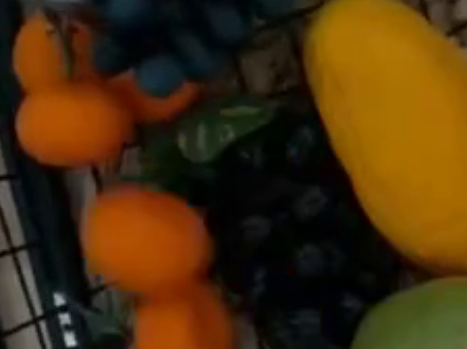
Grasp planning: width of one of the oranges? Give it in centimeters. 4.4 cm.
Tell me the distance from the viewpoint to the oranges. Give it in centimeters. 23.2 cm.
